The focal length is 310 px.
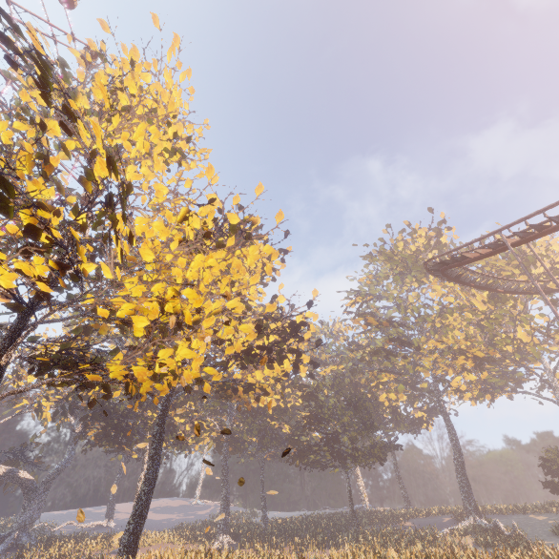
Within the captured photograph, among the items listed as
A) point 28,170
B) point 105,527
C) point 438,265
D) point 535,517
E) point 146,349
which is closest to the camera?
point 28,170

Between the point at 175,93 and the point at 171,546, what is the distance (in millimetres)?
49977

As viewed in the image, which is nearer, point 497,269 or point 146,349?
point 146,349

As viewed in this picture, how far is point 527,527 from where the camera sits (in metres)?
34.0

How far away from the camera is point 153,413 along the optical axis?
41.6 meters

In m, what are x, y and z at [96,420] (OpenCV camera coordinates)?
(-23.05, 17.66, 38.32)

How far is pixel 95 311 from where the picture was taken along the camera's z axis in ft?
40.6

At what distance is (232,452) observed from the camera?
48973 mm

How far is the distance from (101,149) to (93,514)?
9221cm

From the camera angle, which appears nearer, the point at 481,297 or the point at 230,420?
the point at 481,297

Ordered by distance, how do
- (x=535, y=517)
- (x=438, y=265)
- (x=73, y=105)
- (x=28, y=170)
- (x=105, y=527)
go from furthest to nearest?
(x=105, y=527) → (x=535, y=517) → (x=438, y=265) → (x=28, y=170) → (x=73, y=105)

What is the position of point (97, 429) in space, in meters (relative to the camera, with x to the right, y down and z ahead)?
(-25.69, 21.13, 42.97)

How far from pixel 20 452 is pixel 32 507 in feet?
29.3

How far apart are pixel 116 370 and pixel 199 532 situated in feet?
155

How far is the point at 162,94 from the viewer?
11.9m

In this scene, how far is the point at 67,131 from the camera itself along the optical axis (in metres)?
7.22

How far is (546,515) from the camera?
37.0 meters

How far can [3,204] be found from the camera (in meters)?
5.69

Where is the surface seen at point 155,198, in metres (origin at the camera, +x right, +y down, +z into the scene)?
(-5.86, -3.80, 14.06)

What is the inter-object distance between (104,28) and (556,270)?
163 feet

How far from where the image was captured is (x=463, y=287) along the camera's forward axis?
4211cm

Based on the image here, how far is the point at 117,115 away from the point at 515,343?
44.6 meters

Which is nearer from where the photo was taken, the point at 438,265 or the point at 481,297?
the point at 438,265
